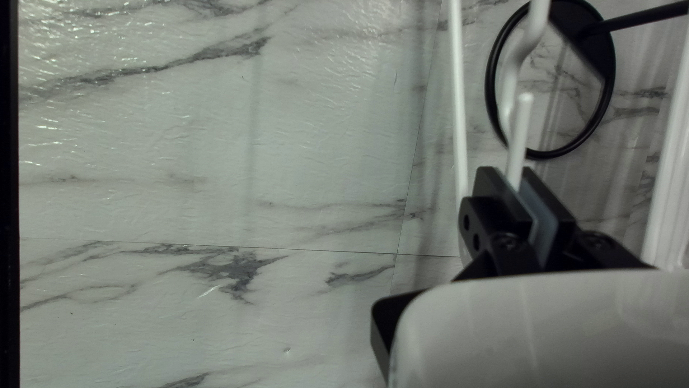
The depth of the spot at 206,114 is 0.296 m.
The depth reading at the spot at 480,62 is 0.362 m.
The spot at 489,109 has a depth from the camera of 0.374 m.
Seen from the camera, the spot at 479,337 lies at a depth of 0.066 m.
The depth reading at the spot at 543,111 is 0.396 m.
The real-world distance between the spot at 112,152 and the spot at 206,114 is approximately 0.073 m.
